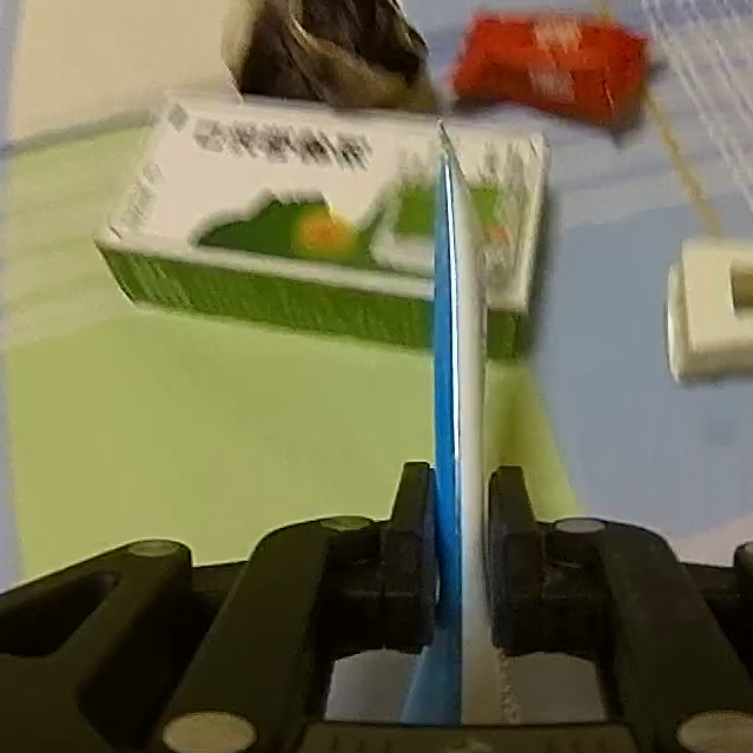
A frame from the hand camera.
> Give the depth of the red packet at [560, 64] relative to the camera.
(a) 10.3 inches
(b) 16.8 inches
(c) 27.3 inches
(a) 10.3 inches
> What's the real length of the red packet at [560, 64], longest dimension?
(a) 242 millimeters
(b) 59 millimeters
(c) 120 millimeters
(b) 59 millimeters
